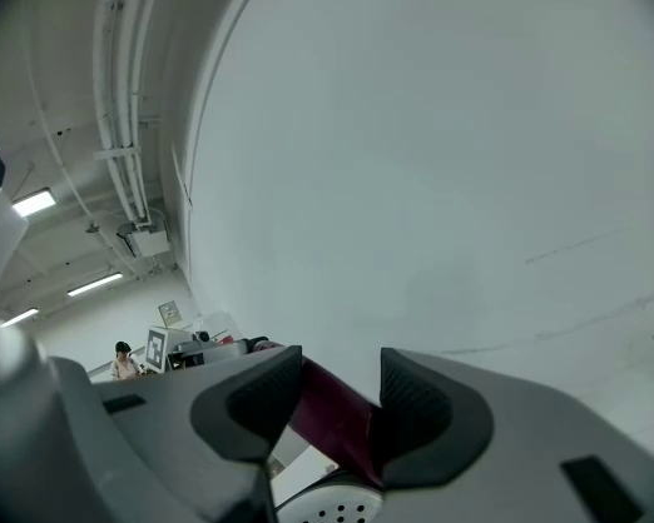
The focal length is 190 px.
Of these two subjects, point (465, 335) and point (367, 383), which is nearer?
point (465, 335)

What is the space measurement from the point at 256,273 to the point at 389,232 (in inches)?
20.59

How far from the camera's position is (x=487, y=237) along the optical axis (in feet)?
0.567

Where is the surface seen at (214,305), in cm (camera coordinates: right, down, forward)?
(-113.6, 45.6, 174.9)

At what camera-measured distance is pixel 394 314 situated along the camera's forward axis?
30.0cm

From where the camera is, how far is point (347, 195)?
292 mm

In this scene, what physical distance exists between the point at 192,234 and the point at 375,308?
1767mm

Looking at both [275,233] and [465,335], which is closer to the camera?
[465,335]

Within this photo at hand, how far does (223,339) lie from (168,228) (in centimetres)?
309.6

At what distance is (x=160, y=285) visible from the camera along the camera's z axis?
13.186 ft

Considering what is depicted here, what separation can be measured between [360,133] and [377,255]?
0.189 meters

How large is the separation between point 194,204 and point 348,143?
1.295 metres

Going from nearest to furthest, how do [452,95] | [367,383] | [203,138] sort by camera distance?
1. [452,95]
2. [367,383]
3. [203,138]

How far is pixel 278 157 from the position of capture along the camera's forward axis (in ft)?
1.246

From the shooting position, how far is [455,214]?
0.631 ft

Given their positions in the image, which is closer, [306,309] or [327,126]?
[327,126]

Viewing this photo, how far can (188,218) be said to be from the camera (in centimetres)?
140.4

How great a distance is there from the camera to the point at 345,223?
314mm

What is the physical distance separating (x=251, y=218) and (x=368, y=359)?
0.504 m

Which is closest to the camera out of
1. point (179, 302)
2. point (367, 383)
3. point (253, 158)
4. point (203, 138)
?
point (367, 383)

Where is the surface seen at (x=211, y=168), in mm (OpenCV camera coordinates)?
(-521, -411, 716)

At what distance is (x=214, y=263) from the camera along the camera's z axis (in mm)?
1105

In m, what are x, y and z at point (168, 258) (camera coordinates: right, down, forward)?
(-3.832, -0.041, 3.828)
